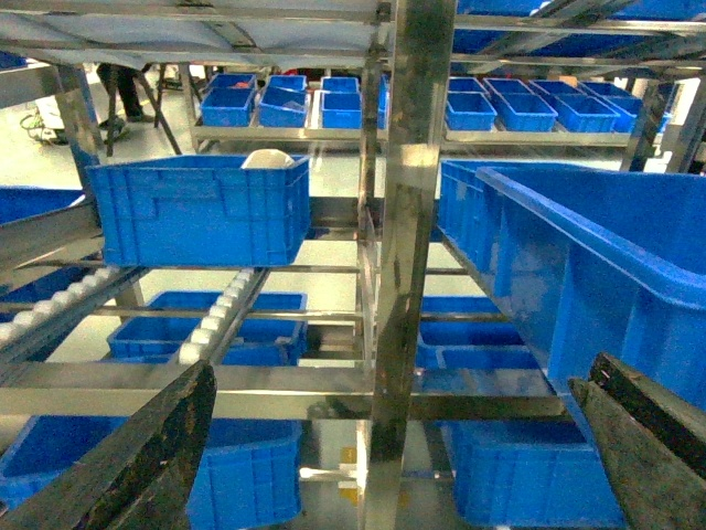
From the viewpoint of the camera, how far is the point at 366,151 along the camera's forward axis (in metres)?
1.04

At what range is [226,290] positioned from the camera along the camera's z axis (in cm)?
66.1

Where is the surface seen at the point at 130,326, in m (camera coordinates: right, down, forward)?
(-0.562, 0.123, 1.067)

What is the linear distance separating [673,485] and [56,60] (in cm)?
111.0

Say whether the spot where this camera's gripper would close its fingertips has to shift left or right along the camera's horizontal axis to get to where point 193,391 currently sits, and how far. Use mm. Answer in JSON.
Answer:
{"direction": "left", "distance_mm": 42}

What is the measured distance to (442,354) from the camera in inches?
38.12

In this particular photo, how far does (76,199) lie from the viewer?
1124 millimetres

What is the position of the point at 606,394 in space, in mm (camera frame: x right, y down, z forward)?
(51, 26, 95)

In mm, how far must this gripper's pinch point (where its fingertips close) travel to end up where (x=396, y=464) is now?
438

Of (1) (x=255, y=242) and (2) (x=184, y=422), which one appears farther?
(1) (x=255, y=242)

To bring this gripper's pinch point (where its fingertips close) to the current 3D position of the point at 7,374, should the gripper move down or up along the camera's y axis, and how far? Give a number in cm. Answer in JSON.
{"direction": "down", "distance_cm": 8.1}

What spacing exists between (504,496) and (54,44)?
1039 mm

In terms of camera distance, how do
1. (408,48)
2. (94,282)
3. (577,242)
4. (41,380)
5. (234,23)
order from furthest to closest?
(94,282)
(234,23)
(41,380)
(577,242)
(408,48)

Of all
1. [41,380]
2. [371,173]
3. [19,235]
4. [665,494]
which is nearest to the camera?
[665,494]

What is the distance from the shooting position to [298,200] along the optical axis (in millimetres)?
858

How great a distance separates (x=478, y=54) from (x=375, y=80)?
256 millimetres

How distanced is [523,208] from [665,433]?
455 millimetres

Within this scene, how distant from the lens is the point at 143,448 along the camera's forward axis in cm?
7.2

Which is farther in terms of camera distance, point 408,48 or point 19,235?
point 19,235

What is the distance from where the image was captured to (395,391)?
0.43 meters

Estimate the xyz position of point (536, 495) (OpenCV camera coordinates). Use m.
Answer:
(0.293, 0.376, 0.758)

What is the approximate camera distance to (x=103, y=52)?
76.3 cm

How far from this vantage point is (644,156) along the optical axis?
41.21 inches

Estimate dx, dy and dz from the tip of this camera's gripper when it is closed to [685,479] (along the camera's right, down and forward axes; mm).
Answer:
(44, 11, -27)

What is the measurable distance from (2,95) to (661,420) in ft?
3.52

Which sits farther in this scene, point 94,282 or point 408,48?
point 94,282

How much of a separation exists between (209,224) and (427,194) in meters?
0.48
